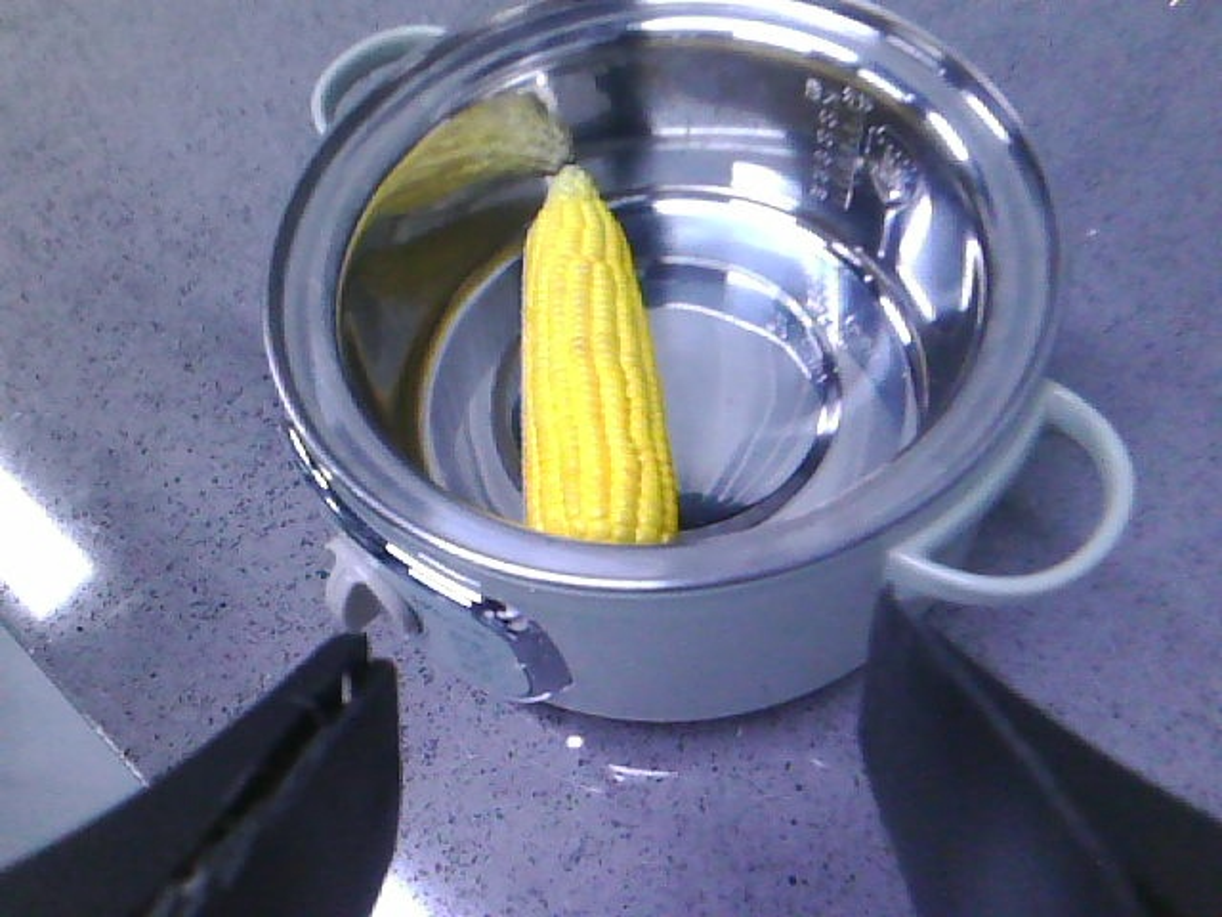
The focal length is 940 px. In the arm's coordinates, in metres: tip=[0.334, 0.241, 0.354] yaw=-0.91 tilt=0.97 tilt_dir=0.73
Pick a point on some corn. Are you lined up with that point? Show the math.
Corn: pixel (596, 447)
Going straight down, the gripper lands: below the picture
Gap right in the picture ≈ -0.021 m
Gap up in the picture ≈ 0.126 m
Picture right, in the arm's axes = (cos(yaw), sin(yaw)) = (cos(-0.91), sin(-0.91)) = (0.614, -0.790)
Picture up, in the arm's axes = (-sin(yaw), cos(yaw)) = (0.790, 0.614)
Move = gap right × picture right + gap up × picture up = -0.021 × (0.614, -0.790) + 0.126 × (0.790, 0.614) = (0.087, 0.094) m
Target = tip + move = (0.334, 0.241) + (0.087, 0.094) = (0.421, 0.335) m
Distance to move = √(0.087² + 0.094²) = 0.128 m
Lined up (within 0.02 m)? 0.128 ≥ 0.02, so no
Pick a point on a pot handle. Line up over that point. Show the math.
Pot handle: pixel (913, 572)
Going straight down, the gripper lands: below the picture
Gap right in the picture ≈ 0.062 m
Gap up in the picture ≈ 0.067 m
Picture right, in the arm's axes = (cos(yaw), sin(yaw)) = (cos(-0.91), sin(-0.91)) = (0.614, -0.790)
Picture up, in the arm's axes = (-sin(yaw), cos(yaw)) = (0.790, 0.614)
Move = gap right × picture right + gap up × picture up = 0.062 × (0.614, -0.790) + 0.067 × (0.790, 0.614) = (0.091, -0.008) m
Target = tip + move = (0.334, 0.241) + (0.091, -0.008) = (0.425, 0.233) m
Distance to move = √(0.091² + (-0.008)²) = 0.091 m
Already lined up (within 0.02 m)? 0.091 ≥ 0.02, so no
